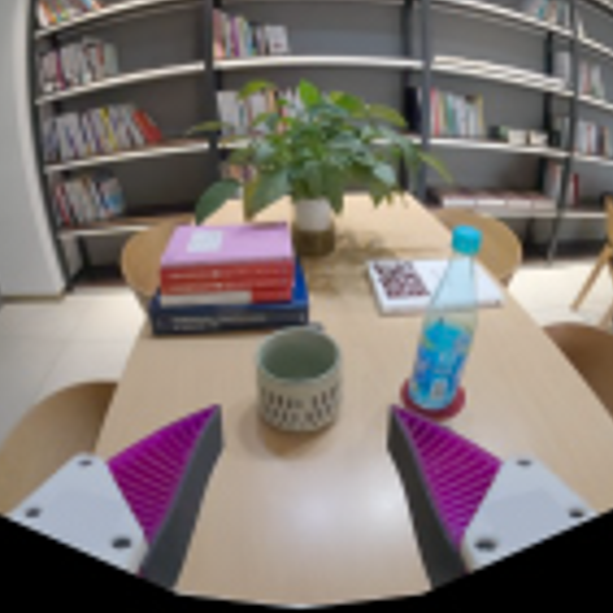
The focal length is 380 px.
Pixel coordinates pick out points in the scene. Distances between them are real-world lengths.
Q1. Distance of the point at (23, 71) relative to the point at (558, 49)?
A1. That's roughly 3.33 m.

Q2. Checking: how far is the point at (36, 28) from the point at (71, 271)?
A2. Estimated: 1.61 m.

Q3. What's the distance to the point at (310, 449) from the camera position?
A3. Somewhere near 0.41 m.

Q4. Estimate how far the point at (97, 76) lies from the point at (310, 449) in the physical scene.
A4. They're about 2.09 m apart.

Q5. From where the camera is, is the point at (206, 323) the more distant one compared to the point at (558, 49)?
A5. No

Q6. Compute the depth of the point at (71, 271) in camera coordinates.
A6. Approximately 2.21 m.

Q7. How much distance separates the camera from the point at (23, 71)?
A7. The point at (23, 71) sits about 1.30 m away.

Q8. camera to the point at (36, 28) distance pls
A8. About 1.21 m from the camera.

